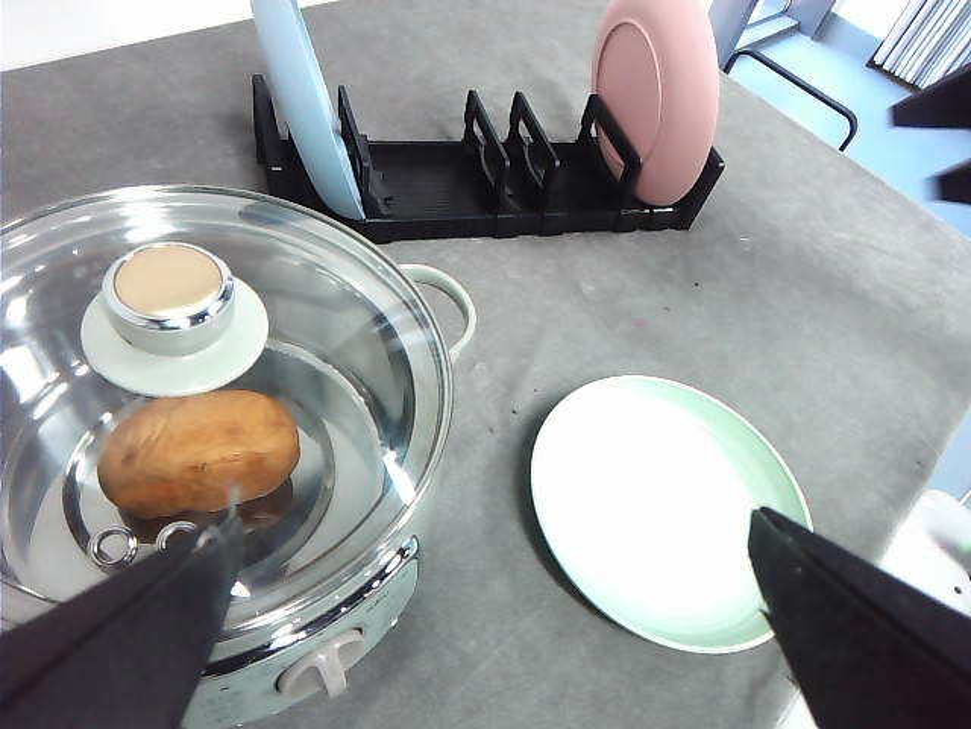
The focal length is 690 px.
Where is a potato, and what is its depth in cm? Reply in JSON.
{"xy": [210, 451], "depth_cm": 33.4}
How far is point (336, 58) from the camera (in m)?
0.758
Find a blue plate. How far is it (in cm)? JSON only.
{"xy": [298, 84], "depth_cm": 44.8}
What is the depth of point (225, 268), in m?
0.282
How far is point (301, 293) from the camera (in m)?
0.408
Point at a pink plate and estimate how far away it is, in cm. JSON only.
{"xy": [656, 59], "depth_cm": 55.7}
